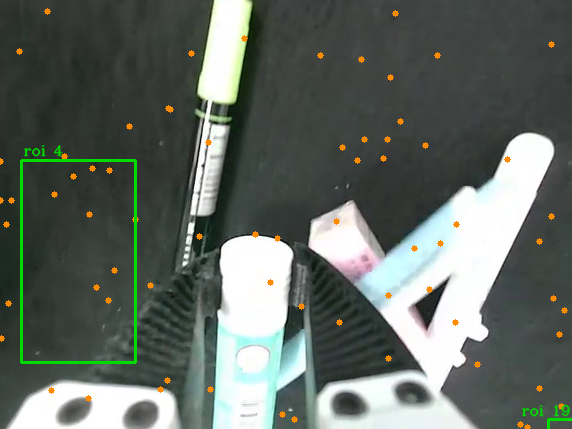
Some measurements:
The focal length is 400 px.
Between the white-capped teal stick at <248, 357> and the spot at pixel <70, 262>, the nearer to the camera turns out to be the white-capped teal stick at <248, 357>.
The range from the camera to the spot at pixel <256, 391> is 13.2 centimetres.
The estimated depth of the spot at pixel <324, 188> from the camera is 13.0 centimetres.
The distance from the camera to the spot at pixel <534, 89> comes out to 11.5 centimetres.
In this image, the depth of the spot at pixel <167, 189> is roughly 13.3 centimetres.
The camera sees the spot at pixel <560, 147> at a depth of 12.2 centimetres.
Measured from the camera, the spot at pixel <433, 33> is 11.0 centimetres away.
